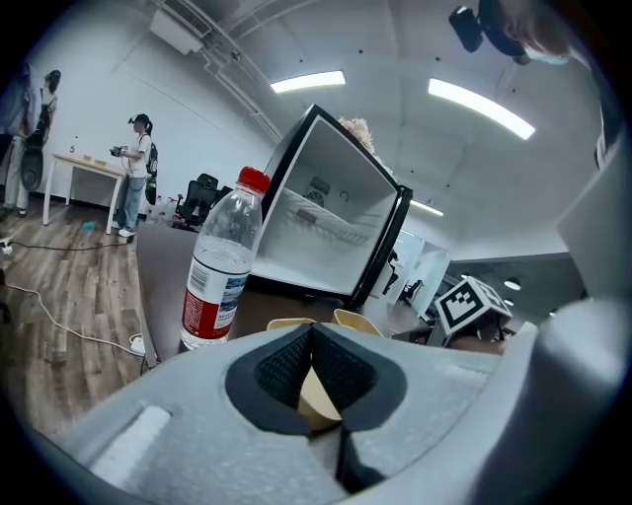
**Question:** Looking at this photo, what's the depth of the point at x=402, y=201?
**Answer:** 47.6 centimeters

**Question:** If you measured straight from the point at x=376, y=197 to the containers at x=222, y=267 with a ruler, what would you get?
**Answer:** 57.6 centimeters

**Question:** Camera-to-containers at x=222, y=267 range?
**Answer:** 12.6 centimeters

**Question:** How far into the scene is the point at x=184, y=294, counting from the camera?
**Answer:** 21.9 centimeters

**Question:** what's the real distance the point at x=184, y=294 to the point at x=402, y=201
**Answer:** 66.6 centimeters

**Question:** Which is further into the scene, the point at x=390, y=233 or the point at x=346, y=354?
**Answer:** the point at x=390, y=233

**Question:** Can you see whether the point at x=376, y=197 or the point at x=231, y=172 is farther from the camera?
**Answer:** the point at x=231, y=172

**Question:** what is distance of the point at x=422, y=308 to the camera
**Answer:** 398.4 centimeters

